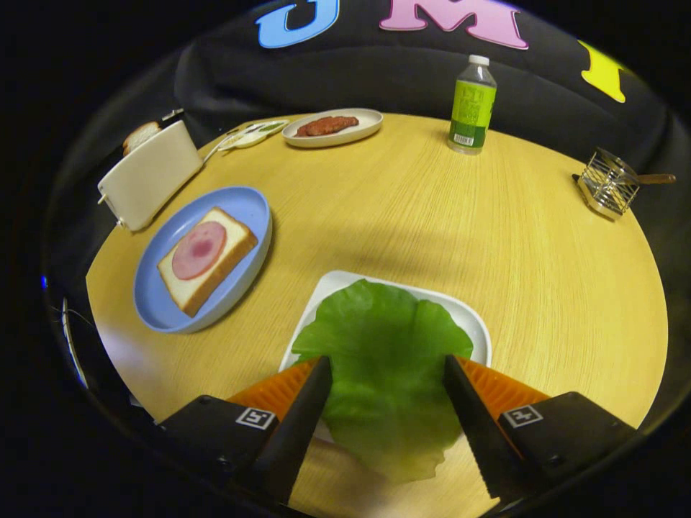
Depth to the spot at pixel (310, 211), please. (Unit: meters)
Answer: approx. 0.264 meters
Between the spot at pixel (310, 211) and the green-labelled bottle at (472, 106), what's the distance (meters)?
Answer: approx. 0.287 meters
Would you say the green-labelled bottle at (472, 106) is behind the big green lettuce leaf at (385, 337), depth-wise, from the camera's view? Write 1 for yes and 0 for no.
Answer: 1
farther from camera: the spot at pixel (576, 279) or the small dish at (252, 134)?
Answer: the small dish at (252, 134)
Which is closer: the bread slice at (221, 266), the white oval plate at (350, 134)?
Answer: the bread slice
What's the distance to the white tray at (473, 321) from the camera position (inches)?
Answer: approx. 6.2 inches
